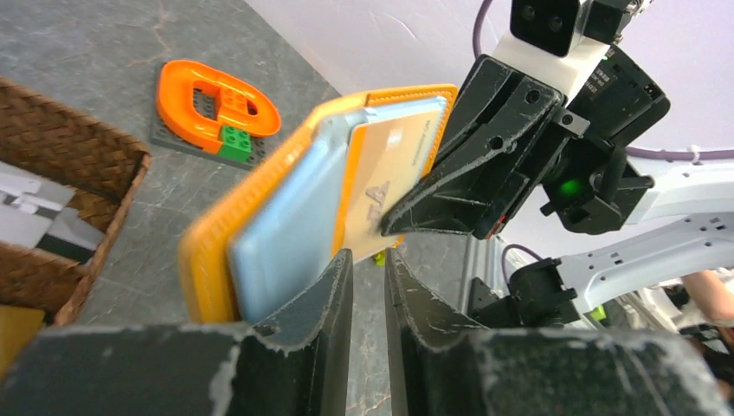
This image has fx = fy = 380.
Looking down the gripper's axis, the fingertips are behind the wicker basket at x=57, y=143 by 12.8 cm.
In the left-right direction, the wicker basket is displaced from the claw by 22.5 cm to the left.
